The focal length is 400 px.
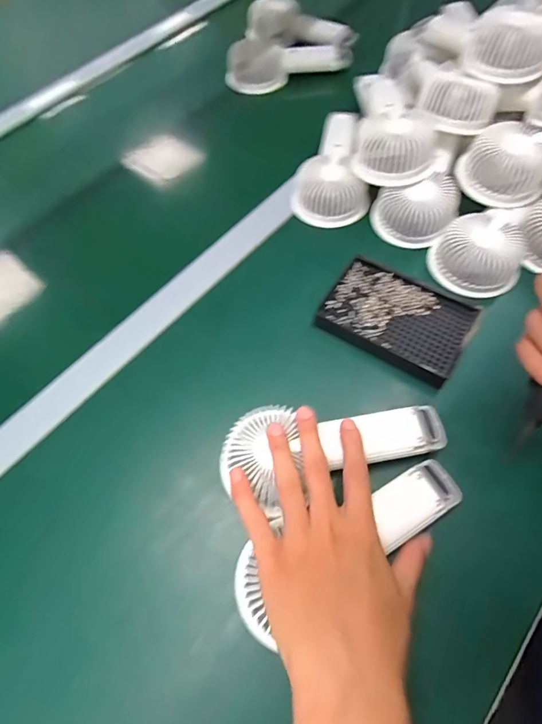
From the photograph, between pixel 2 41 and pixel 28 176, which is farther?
pixel 2 41

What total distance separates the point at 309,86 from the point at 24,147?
610mm

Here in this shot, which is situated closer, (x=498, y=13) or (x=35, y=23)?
(x=498, y=13)

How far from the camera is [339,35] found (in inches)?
23.64

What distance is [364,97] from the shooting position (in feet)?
1.670

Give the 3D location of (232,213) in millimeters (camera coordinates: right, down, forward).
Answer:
(-77, -296, 788)

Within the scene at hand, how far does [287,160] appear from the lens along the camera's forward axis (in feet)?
2.159

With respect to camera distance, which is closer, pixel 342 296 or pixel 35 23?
pixel 342 296

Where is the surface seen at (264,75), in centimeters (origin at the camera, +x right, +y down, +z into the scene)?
(-1.0, -42.9, 59.3)

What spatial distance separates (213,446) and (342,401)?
7.44 inches

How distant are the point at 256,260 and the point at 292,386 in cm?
18.0

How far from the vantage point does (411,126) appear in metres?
0.422

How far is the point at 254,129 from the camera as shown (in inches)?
24.96

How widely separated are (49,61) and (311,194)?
4.569 feet

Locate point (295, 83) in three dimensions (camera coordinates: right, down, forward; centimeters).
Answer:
(3.8, -42.7, 60.8)

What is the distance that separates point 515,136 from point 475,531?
38.4 centimetres

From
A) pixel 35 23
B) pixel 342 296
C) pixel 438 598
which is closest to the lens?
pixel 438 598

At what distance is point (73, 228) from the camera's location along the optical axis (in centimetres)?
87.3

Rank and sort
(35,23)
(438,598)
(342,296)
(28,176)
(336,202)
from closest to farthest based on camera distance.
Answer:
(438,598) → (342,296) → (336,202) → (28,176) → (35,23)

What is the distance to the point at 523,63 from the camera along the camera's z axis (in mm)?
426

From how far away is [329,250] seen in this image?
18.51 inches

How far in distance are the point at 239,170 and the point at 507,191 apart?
0.459 m

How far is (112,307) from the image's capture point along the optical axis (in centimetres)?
99.0
